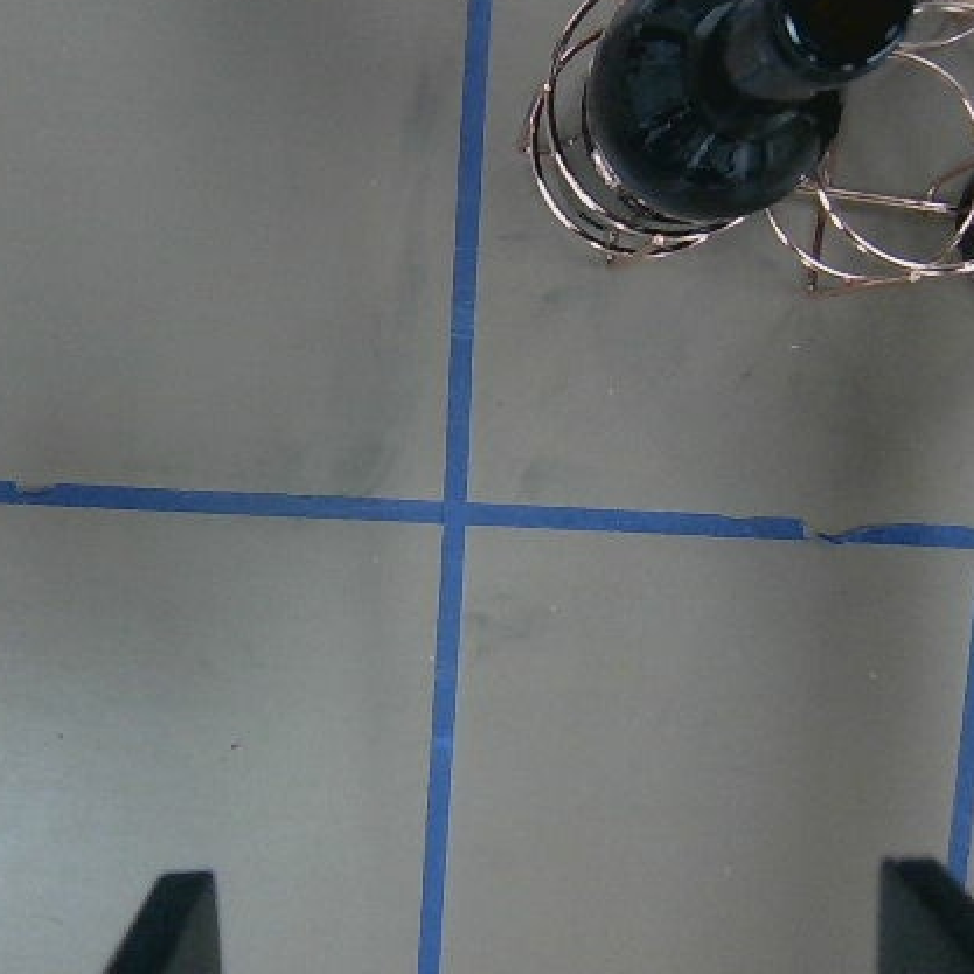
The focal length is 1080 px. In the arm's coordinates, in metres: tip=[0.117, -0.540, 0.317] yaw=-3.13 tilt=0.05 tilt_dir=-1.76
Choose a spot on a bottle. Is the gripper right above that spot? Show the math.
Bottle: pixel (722, 66)
Spot straight below the gripper: (484, 590)
Error right in the image ≈ 0.053 m
Error up in the image ≈ 0.154 m
Image right, in the arm's axes = (cos(yaw), sin(yaw)) = (cos(-3.13), sin(-3.13)) = (-1.000, -0.012)
Image up, in the arm's axes = (-sin(yaw), cos(yaw)) = (0.012, -1.000)
Move = error right × image right + error up × image up = 0.053 × (-1.000, -0.012) + 0.154 × (0.012, -1.000) = (-0.051, -0.155) m
Goal = tip + move = (0.117, -0.540) + (-0.051, -0.155) = (0.066, -0.695) m
Distance to move = √((-0.051)² + (-0.155)²) = 0.163 m
Lined up (within 0.02 m)? 0.163 ≥ 0.02, so no
